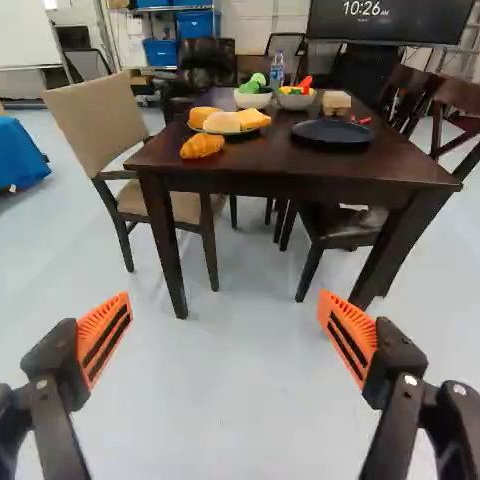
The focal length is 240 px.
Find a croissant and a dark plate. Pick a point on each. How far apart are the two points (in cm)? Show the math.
Croissant: at (200, 145), depth ≈ 59.7 cm
Dark plate: at (331, 130), depth ≈ 77.9 cm
Difference across the image ≈ 43.3 cm
Depth difference = 77.9 - 59.7 = 18.2 cm
Distance = sqrt(difference across the image^2 + depth difference^2) = sqrt(43.3^2 + 18.2^2) = 47.0 cm
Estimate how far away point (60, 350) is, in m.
0.108
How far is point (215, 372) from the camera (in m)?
0.889
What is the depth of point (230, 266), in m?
1.285
